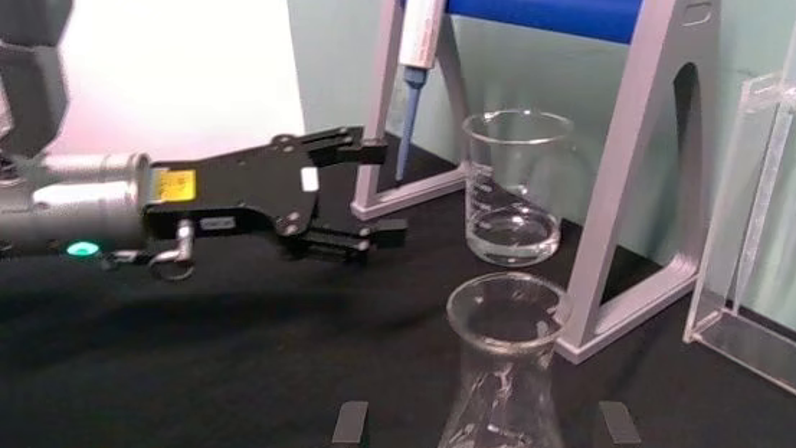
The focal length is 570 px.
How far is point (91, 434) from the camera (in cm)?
33.9
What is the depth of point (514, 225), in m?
0.49
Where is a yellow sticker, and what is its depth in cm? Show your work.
Pixel: (174, 182)
Edges: (157, 185), (195, 185)
Apparent size = 195 - 157 = 38 px
Actual size: about 2.1 cm
Depth = focal length * actual size / apparent size = 570 * 2.1 / 38 = 31.5 cm
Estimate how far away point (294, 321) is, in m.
0.43
